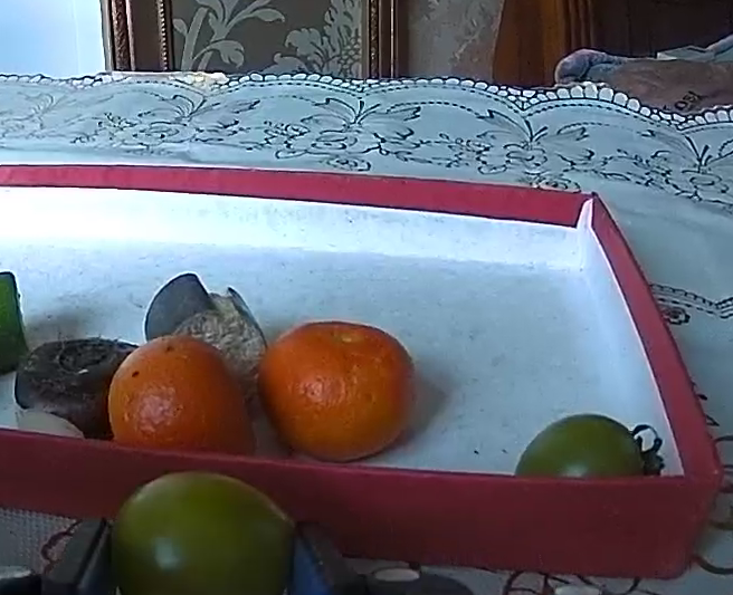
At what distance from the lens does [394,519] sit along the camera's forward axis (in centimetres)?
18.8

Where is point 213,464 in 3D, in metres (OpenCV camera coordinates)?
(-0.034, 0.038, 0.182)

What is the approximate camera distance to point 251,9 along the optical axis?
3.205 ft

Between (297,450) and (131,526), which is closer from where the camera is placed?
(131,526)

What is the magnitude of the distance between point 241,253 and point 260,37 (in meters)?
0.716

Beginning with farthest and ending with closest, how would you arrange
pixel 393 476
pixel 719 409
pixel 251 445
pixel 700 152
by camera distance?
pixel 700 152 → pixel 719 409 → pixel 251 445 → pixel 393 476

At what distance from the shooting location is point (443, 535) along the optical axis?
19.1 centimetres

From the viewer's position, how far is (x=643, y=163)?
50.8cm

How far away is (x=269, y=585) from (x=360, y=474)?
0.180 feet

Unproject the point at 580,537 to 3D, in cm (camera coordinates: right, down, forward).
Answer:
(5.3, 5.6, 18.9)

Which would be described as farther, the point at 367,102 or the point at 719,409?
the point at 367,102

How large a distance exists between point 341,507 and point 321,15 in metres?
0.948

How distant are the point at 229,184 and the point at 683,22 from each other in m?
1.261

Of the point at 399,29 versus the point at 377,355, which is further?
the point at 399,29

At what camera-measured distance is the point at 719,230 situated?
0.413 meters

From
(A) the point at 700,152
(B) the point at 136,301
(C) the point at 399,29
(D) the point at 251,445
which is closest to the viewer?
(D) the point at 251,445

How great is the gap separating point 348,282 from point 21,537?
0.173 m

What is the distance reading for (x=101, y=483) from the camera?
0.628 feet

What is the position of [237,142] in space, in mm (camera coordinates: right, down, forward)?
(-79, -97, 510)

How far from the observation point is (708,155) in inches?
21.45

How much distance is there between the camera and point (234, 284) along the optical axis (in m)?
0.328

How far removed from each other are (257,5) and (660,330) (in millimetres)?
848

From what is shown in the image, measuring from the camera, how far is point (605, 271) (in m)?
0.317
